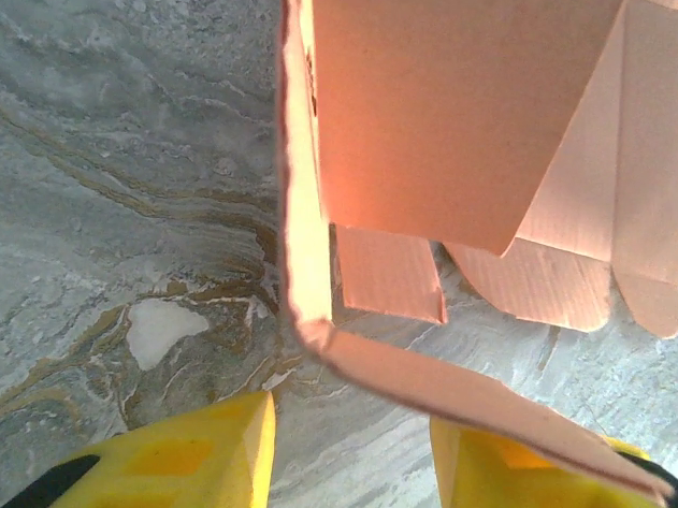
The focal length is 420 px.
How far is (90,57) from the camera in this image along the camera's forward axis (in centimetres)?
12.7

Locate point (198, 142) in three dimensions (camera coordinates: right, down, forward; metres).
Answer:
(-0.045, -0.035, 0.134)

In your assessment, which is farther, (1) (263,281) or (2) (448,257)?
(2) (448,257)

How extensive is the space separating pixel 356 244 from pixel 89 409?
0.304 ft

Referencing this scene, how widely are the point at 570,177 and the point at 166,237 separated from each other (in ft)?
0.567

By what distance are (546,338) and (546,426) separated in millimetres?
115

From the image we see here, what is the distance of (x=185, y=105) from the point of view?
135 millimetres

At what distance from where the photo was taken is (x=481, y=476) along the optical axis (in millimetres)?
61

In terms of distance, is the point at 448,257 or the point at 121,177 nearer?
the point at 121,177

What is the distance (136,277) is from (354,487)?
0.093 m

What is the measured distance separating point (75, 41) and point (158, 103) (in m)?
0.028

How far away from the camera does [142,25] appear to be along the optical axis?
13.4 centimetres

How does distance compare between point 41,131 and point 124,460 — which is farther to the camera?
point 41,131

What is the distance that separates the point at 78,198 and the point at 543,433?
0.417ft

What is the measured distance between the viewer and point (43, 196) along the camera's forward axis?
0.116 metres

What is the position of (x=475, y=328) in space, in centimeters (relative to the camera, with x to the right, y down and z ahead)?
(5.2, 2.8, 16.1)

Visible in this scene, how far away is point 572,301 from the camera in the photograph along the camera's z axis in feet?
0.595

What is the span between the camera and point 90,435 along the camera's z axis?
0.111 metres

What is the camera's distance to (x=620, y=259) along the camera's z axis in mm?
197

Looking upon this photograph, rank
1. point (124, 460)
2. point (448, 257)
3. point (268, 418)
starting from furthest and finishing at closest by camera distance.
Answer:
point (448, 257) > point (268, 418) > point (124, 460)

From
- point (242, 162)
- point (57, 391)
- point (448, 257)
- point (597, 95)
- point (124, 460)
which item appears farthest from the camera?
point (597, 95)

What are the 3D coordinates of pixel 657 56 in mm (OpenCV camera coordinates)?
(157, -97, 204)

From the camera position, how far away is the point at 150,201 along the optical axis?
0.126 m
